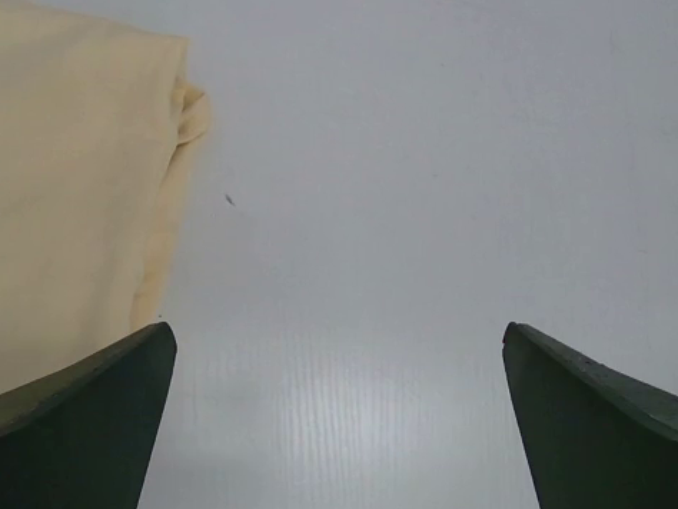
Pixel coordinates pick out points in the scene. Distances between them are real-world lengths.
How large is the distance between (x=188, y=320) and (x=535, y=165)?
0.255 metres

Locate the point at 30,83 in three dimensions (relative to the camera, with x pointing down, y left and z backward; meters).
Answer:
(-0.081, 0.146, -0.266)

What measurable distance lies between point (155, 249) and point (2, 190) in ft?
0.238

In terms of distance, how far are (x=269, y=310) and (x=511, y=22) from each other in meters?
0.283

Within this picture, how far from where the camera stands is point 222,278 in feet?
1.004

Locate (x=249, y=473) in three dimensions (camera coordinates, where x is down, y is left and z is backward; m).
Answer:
(0.113, 0.046, -0.285)

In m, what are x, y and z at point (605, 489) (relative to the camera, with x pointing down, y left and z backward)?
(0.040, -0.045, -0.092)

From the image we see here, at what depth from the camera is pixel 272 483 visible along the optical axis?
0.287 metres

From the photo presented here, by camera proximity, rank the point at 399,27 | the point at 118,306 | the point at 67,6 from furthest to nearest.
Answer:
1. the point at 399,27
2. the point at 67,6
3. the point at 118,306

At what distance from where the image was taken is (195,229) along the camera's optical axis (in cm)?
30.8

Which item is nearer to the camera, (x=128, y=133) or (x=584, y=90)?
(x=128, y=133)

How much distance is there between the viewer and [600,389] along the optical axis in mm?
97

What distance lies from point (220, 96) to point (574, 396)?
28.1 cm

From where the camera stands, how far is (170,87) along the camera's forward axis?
288 millimetres

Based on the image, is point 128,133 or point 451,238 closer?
point 128,133

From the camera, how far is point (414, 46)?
1.259 feet

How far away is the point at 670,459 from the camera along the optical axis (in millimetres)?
74

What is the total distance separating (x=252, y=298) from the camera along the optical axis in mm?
308

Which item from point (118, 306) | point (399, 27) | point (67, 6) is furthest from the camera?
point (399, 27)

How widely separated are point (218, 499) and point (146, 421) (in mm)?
170

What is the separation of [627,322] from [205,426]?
0.287m

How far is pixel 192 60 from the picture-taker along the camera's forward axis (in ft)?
1.090

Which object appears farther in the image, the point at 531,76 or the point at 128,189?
the point at 531,76
